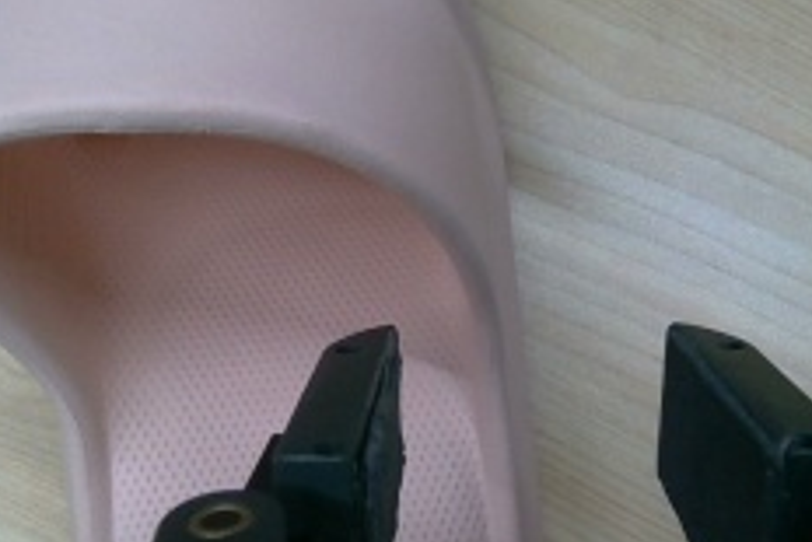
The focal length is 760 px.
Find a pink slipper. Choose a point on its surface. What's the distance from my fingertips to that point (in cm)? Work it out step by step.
Where the fingertips would meet: pixel (531, 376), depth ≈ 11.2 cm
Pink slipper: pixel (201, 173), depth ≈ 16.4 cm
Ahead = object depth - fingertip depth = 16.4 - 11.2 = 5.2 cm
Right of the fingertips ≈ -6.7 cm
Down from the fingertips ≈ -4.1 cm
Straight-line distance = √(ahead² + right² + down²) = √(5.2² + (-6.7)² + (-4.1)²) = 9.4 cm
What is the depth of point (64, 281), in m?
0.138
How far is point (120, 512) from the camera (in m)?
0.140
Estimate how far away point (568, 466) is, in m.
0.174
